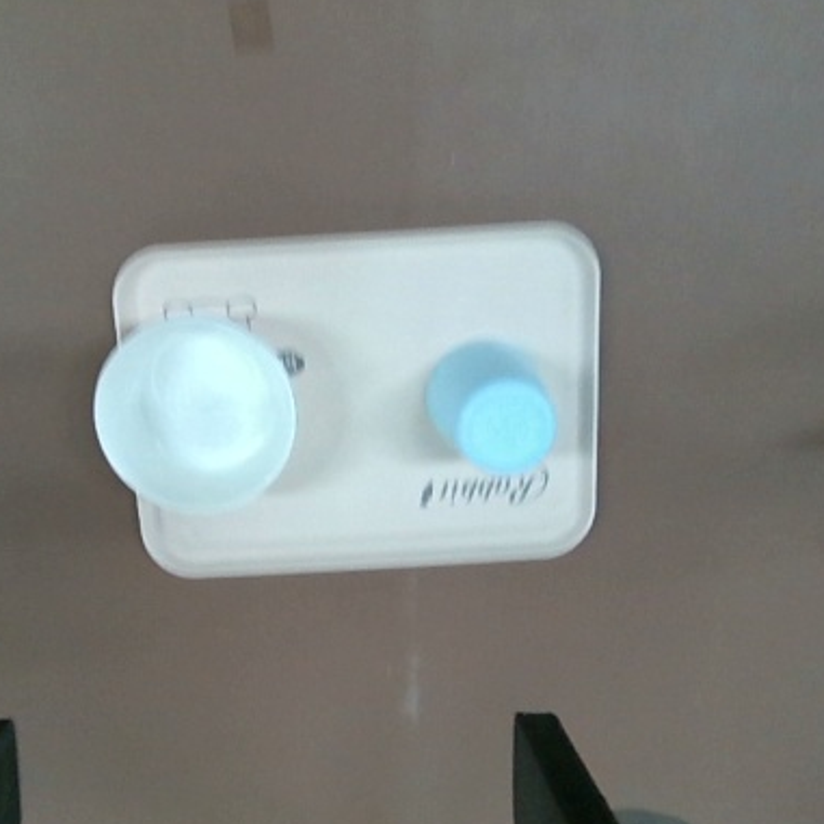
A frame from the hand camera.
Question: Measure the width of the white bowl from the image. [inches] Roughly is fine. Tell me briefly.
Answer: Approximately 5 inches.

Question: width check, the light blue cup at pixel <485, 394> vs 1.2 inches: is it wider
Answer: yes

